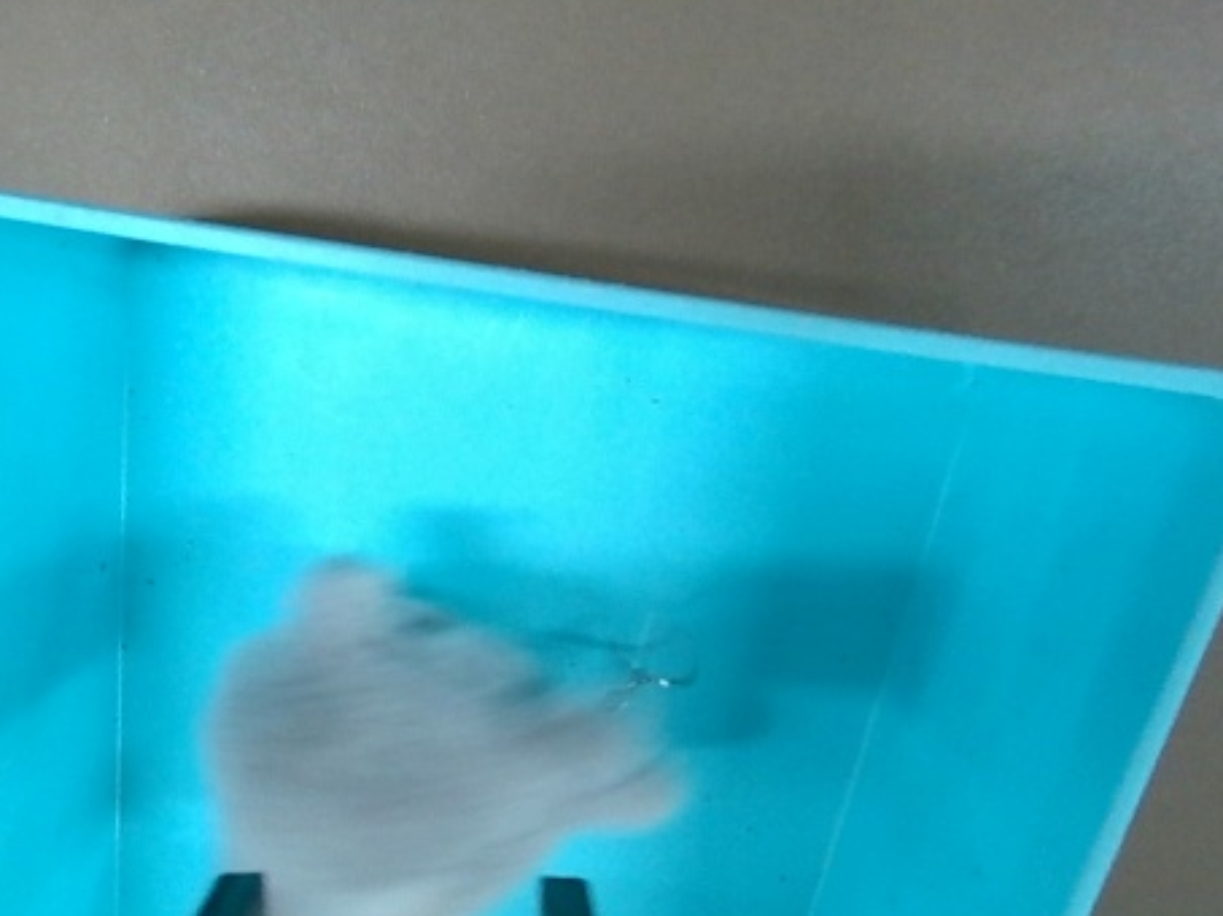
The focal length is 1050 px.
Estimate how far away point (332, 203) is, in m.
0.258
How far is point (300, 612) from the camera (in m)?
0.292
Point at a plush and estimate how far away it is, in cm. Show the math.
Location: (402, 779)
Opposite edges: (308, 577), (488, 908)
Span in the image = √((488 - 308)² + (908 - 577)²) = 377 px
Physical span ≈ 10.2 cm
Depth = focal length × physical span / span in the image = 1050 × 10.2 / 377 = 28.4 cm
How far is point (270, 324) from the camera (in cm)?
26.9
